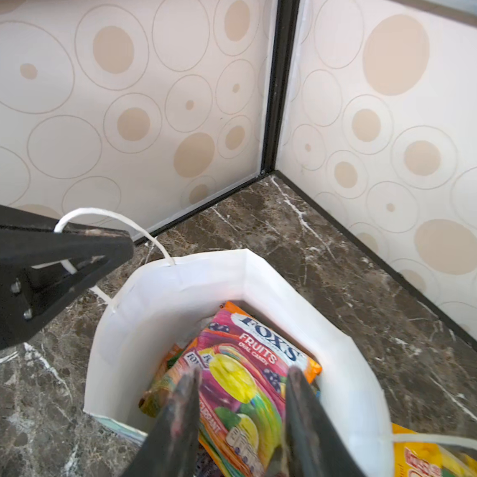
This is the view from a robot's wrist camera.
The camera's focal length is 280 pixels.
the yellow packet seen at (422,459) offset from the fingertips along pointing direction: 0.12 metres
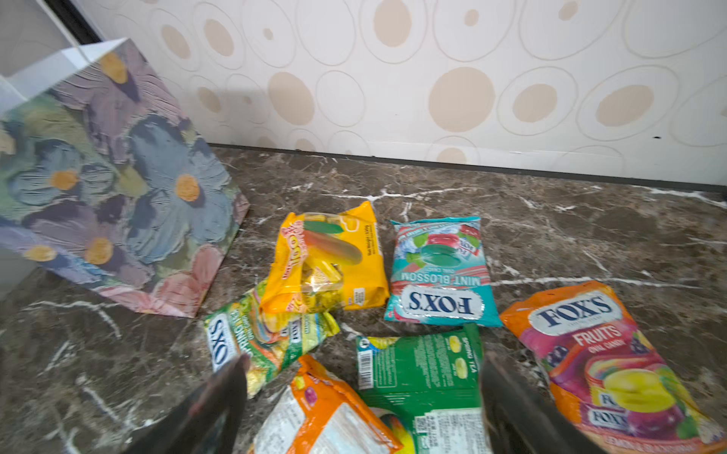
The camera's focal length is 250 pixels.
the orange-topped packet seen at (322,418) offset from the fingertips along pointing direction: 0.08 metres
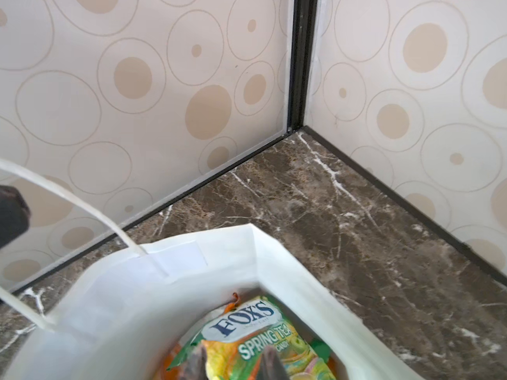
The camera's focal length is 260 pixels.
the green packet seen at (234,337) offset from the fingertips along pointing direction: 0.09 metres
